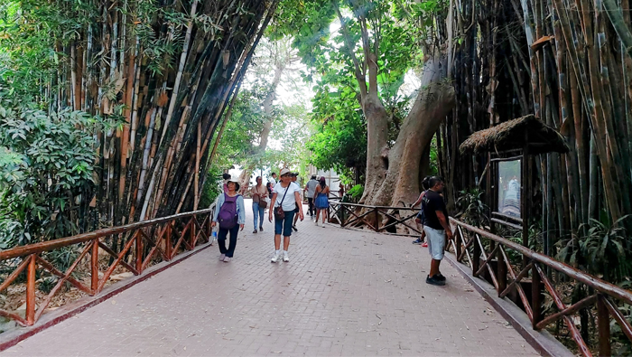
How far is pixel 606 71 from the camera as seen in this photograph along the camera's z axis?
3582 millimetres

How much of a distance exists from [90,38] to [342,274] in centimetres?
414

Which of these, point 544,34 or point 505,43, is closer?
point 544,34

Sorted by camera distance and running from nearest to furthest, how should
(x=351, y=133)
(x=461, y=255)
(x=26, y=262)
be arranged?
(x=26, y=262)
(x=461, y=255)
(x=351, y=133)

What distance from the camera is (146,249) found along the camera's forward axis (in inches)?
228

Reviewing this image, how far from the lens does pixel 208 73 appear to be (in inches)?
241

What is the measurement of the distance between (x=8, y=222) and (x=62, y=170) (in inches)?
54.1

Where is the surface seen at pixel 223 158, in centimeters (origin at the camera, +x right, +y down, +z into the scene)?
(-266, -57, 1194)

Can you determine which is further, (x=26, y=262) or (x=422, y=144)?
(x=422, y=144)

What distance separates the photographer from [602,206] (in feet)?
13.6

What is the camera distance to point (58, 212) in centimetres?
452

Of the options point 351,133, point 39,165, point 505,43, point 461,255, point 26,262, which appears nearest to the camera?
point 26,262

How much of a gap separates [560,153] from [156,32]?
16.6ft

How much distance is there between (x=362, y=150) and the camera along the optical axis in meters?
14.8

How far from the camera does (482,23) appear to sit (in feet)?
27.9

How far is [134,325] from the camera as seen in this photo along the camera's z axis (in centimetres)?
341

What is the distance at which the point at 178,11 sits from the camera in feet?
17.7

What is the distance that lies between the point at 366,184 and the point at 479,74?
407 cm

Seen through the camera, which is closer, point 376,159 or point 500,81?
point 500,81

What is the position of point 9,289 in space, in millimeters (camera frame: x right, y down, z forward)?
(-3661, 1326, 4957)

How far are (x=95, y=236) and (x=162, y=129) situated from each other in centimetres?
186

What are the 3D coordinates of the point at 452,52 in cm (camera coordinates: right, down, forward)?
(333, -306, 1011)

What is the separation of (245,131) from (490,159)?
6.25 meters
